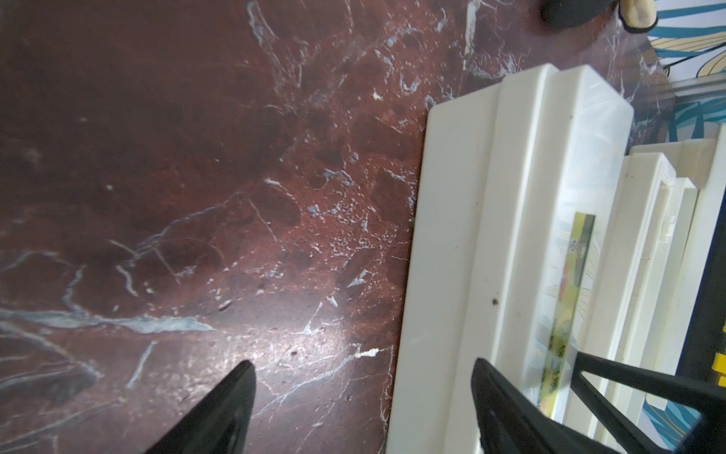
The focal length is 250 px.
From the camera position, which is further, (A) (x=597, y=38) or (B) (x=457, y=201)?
(A) (x=597, y=38)

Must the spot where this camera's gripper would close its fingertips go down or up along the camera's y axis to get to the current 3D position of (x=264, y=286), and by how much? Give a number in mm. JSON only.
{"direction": "up", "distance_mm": 19}

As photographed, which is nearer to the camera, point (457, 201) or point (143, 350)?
point (143, 350)

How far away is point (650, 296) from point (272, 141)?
1.450ft

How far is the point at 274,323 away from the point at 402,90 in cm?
15.9

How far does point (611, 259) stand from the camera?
26.1 centimetres

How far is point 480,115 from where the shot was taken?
0.143 metres

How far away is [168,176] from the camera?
0.367 ft

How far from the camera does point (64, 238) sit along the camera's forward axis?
9.8cm

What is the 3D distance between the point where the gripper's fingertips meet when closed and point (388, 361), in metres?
0.118

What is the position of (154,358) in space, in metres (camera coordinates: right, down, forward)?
(-0.098, 0.058, 0.119)

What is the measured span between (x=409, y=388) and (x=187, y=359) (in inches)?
5.77

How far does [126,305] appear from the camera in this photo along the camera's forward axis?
111mm

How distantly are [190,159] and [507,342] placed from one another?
17.4 cm

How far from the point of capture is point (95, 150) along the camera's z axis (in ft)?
0.325

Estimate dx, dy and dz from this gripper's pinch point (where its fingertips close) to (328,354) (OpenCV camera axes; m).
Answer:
(-0.023, 0.029, 0.074)

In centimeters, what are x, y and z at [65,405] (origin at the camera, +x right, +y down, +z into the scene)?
(-12.3, 7.0, 10.5)

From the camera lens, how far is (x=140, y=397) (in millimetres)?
119

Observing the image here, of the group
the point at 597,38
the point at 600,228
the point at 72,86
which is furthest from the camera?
the point at 597,38

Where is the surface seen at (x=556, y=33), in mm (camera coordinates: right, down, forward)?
(196, -182, 255)

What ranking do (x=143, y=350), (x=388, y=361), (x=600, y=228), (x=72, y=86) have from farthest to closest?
1. (x=388, y=361)
2. (x=600, y=228)
3. (x=143, y=350)
4. (x=72, y=86)

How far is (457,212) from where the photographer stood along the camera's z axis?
0.156m

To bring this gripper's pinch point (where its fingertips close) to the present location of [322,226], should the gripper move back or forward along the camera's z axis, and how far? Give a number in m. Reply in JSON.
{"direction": "forward", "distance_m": 0.058}

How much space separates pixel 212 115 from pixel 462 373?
184 mm

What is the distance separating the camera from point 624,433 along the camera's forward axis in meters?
0.148

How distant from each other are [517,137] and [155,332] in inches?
7.57
